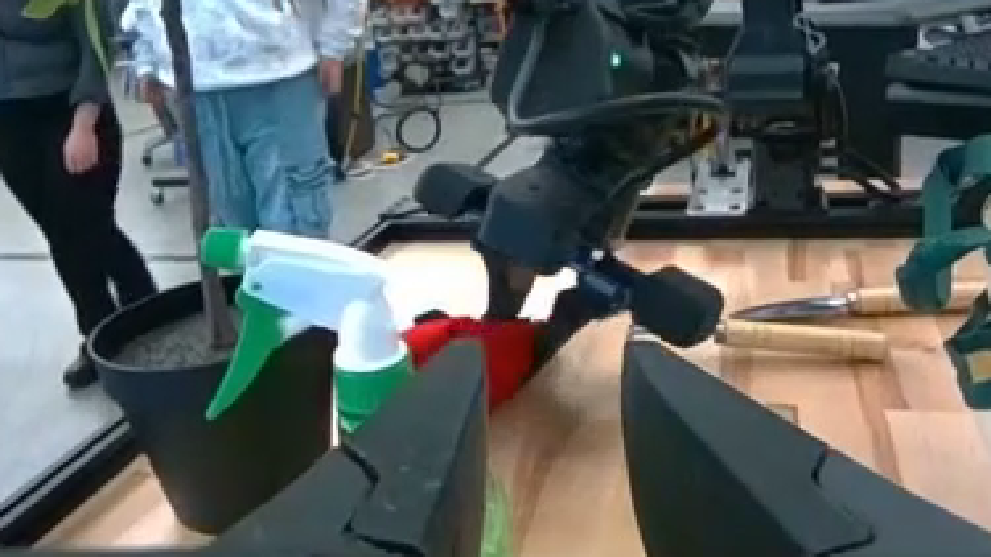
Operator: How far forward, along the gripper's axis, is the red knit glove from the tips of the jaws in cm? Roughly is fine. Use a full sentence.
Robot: The red knit glove lies ahead of the gripper tips, along the gripper axis, by 31 centimeters.
